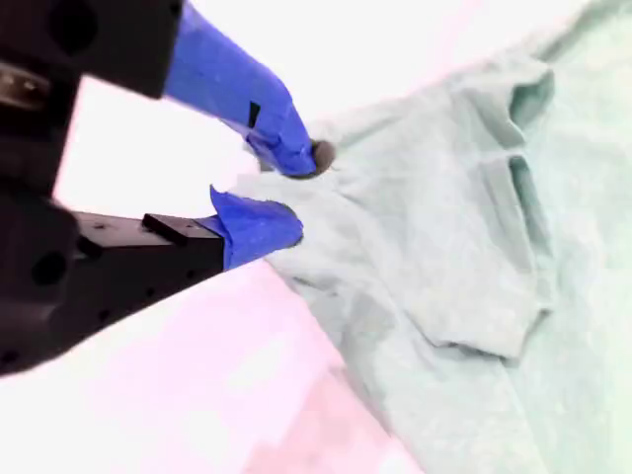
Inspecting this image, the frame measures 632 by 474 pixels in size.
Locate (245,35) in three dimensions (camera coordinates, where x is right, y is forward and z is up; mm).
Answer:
(-78, 366, 180)

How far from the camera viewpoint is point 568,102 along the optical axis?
0.19 m

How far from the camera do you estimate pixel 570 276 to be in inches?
6.38

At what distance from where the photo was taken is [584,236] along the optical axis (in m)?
0.17

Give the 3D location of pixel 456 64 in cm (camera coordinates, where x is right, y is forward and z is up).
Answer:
(6.3, 22.9, 9.6)

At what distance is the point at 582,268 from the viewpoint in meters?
0.16

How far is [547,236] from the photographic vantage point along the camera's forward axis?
0.558 feet

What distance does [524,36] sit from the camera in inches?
8.25

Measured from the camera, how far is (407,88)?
0.24 metres

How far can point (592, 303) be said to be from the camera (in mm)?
156

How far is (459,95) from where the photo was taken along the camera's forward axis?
20.9cm
